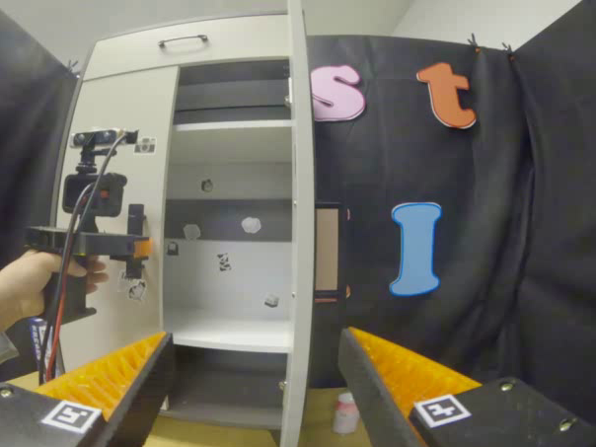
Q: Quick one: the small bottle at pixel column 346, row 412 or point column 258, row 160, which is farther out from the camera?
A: point column 258, row 160
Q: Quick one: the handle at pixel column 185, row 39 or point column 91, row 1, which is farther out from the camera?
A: point column 91, row 1
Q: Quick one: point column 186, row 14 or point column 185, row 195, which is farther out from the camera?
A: point column 186, row 14
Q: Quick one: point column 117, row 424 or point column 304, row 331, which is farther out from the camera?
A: point column 304, row 331
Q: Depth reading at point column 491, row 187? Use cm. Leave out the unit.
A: 88.1
